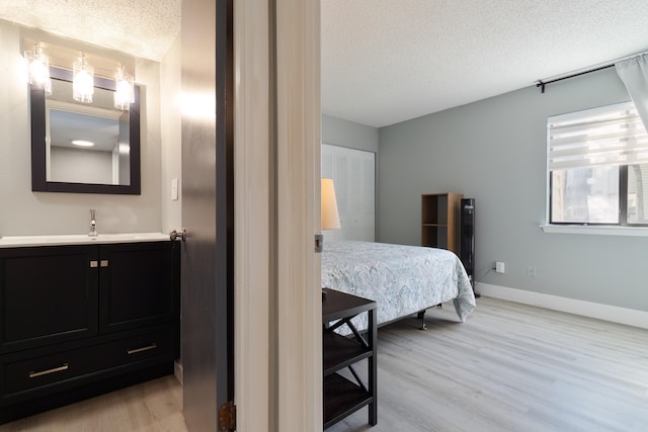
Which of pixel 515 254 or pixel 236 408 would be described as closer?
pixel 236 408

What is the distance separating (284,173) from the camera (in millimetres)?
862

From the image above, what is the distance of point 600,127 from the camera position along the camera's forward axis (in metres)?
2.97

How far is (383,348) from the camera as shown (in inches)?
88.5

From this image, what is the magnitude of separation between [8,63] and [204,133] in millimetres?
1743

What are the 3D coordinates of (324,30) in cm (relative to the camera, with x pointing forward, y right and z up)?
(232, 0, 149)

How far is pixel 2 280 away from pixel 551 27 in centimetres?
389

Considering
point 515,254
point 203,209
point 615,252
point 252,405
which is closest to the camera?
point 252,405

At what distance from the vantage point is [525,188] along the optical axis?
343cm

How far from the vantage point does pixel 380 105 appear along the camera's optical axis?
4.00m

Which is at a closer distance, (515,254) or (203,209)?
(203,209)

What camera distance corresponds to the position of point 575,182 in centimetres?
320

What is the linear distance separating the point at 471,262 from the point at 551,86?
7.21ft

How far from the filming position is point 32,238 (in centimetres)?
175

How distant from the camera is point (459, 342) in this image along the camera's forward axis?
235cm

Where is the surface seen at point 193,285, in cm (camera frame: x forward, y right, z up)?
(123, -55, -30)

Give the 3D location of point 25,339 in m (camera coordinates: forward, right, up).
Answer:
(1.45, -1.49, -0.62)

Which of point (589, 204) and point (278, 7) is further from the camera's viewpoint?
point (589, 204)

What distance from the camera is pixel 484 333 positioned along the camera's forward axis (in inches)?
99.8

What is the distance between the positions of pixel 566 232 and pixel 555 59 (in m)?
1.76

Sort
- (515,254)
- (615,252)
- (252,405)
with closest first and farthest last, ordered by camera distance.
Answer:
(252,405), (615,252), (515,254)

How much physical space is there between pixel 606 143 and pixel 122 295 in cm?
442

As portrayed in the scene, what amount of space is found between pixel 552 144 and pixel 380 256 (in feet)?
8.50
